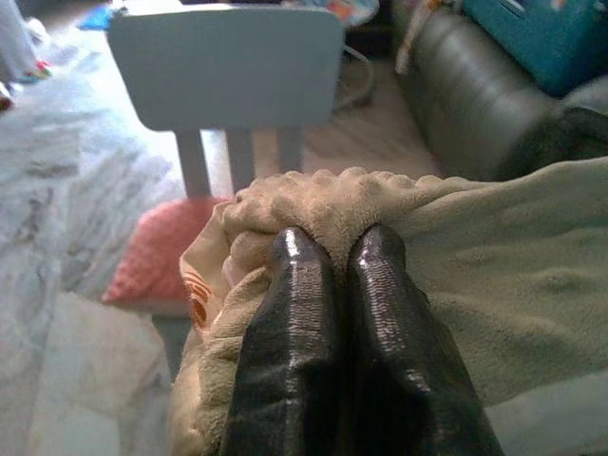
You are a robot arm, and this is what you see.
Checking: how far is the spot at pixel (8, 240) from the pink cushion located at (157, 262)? 87.1 centimeters.
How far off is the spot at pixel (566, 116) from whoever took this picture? 66.5 centimeters.
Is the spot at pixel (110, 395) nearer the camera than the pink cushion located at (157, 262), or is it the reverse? The pink cushion located at (157, 262).
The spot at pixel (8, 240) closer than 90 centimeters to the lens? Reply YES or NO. NO.
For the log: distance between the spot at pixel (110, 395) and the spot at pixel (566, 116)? 103.7 centimeters.
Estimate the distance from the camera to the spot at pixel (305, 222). 9.7 centimeters.
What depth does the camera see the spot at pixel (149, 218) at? 59.5 centimeters.
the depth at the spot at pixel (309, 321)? 6.1 centimeters.
